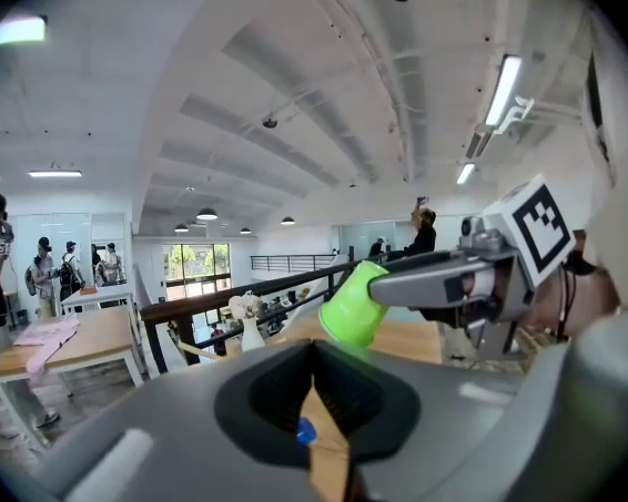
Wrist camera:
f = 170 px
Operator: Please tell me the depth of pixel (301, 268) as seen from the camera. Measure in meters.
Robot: I'd estimate 6.378 m.
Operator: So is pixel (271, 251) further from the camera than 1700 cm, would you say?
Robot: No
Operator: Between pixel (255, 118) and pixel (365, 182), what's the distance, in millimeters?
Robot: They're about 4124 mm apart.
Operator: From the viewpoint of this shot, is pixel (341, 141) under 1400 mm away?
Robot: No
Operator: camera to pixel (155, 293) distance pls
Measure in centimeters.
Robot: Estimated at 474.8 cm.
